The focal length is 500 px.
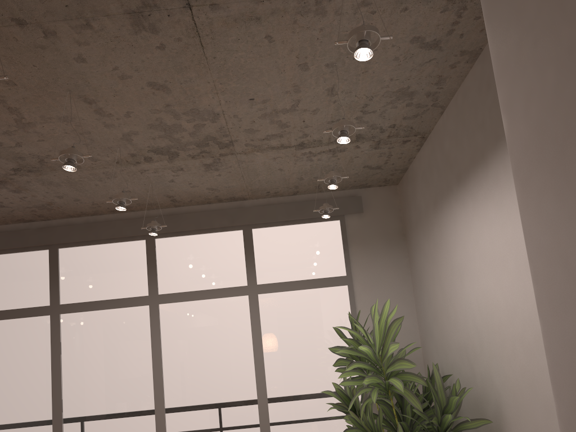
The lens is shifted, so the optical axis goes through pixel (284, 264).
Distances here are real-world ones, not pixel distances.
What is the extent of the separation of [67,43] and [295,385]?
11.7ft

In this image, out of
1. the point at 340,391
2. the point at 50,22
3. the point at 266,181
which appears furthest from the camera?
the point at 266,181

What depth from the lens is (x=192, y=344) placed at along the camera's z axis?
500 cm

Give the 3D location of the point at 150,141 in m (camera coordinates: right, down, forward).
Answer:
(-0.97, -0.89, 3.61)

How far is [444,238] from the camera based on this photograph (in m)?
3.88

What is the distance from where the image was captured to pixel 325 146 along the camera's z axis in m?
4.02

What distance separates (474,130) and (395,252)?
2148 millimetres

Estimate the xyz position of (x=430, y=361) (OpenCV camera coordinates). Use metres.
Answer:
(1.37, 0.91, 4.66)

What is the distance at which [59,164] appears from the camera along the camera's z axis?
3855mm

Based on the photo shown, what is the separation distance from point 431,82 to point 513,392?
1.97 metres

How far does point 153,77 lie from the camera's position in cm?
280

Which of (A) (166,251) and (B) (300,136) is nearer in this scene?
(B) (300,136)

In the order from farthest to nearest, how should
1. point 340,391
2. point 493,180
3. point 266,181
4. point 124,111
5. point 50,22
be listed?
1. point 266,181
2. point 340,391
3. point 124,111
4. point 493,180
5. point 50,22

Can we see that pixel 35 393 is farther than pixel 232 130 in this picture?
Yes

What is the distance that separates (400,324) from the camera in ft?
11.1

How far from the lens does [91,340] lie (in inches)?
198

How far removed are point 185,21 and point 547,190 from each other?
1.97 meters

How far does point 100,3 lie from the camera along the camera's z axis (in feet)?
7.17

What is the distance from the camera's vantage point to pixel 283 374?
16.2 ft

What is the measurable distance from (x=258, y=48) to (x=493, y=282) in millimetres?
1937

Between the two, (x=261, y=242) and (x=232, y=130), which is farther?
(x=261, y=242)

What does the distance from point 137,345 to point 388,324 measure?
2.76 m

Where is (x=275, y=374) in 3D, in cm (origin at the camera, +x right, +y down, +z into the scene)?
(-9, 110, 494)
